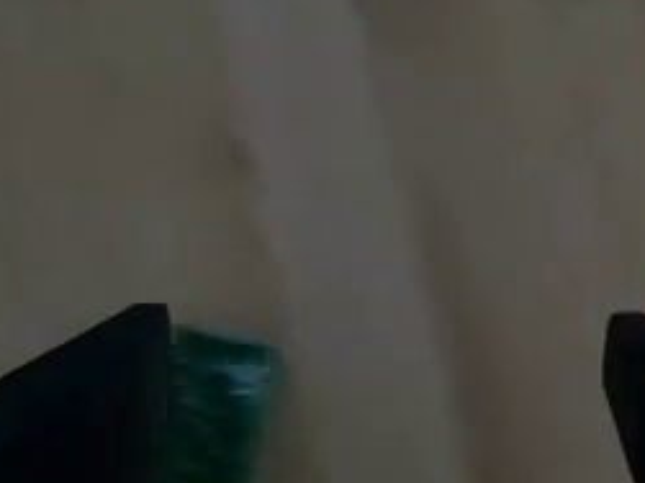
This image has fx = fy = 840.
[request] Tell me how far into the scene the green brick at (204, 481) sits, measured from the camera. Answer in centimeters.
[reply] 23.4 centimeters
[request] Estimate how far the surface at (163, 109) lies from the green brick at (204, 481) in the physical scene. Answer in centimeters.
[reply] 12.2 centimeters
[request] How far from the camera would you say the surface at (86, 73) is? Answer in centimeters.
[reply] 28.2 centimeters
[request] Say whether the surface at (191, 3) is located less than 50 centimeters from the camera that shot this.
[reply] yes
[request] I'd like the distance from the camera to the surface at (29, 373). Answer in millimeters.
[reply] 84 millimeters
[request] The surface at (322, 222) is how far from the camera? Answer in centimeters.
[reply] 27.1 centimeters
